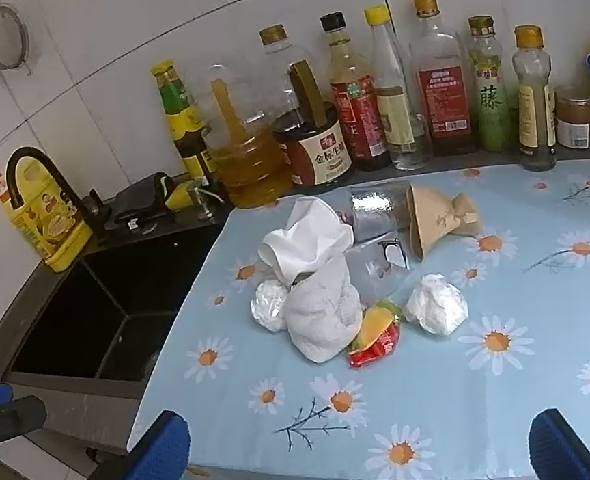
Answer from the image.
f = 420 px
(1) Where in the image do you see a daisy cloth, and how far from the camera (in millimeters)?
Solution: x=565, y=340, 304 mm
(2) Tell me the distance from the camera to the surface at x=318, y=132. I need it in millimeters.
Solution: 584 mm.
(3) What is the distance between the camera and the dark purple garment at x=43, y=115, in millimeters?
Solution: Not in frame.
